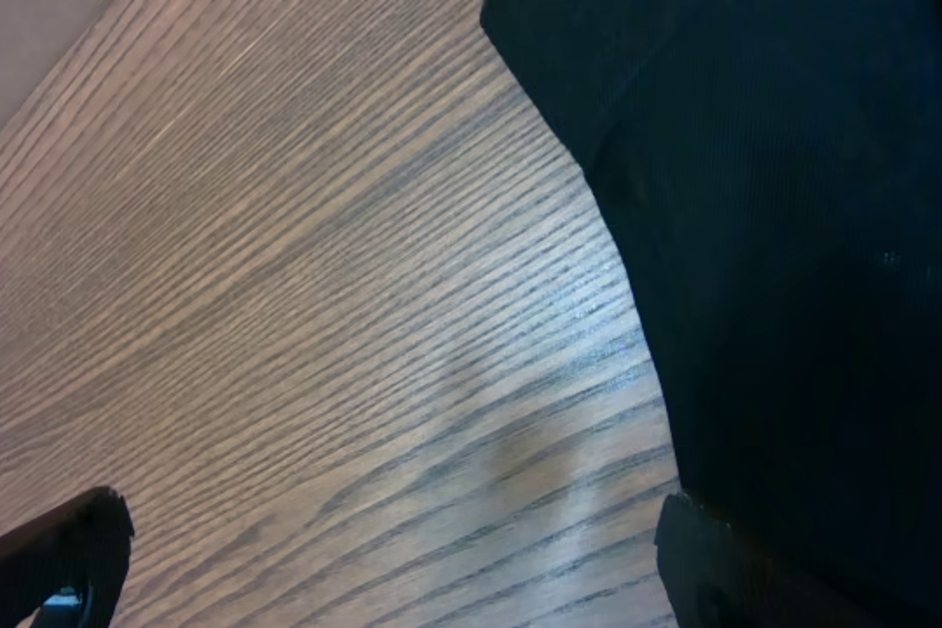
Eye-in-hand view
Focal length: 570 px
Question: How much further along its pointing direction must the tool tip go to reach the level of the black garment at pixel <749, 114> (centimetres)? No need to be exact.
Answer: 8 cm

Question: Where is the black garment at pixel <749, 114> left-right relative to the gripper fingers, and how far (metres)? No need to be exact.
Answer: right by 0.09 m

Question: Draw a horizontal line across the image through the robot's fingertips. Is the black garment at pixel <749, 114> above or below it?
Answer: above

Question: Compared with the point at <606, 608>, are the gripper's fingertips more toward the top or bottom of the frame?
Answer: top

